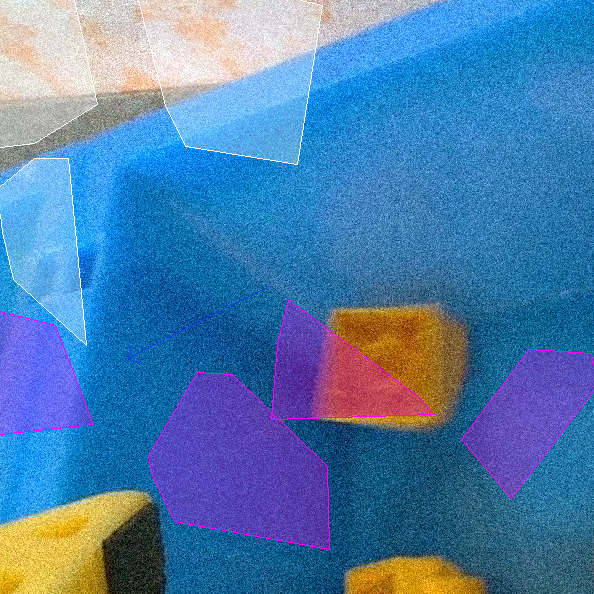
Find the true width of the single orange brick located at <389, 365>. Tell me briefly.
Probably around 4.3 cm.
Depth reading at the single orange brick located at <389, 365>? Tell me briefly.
Approximately 20.5 cm.
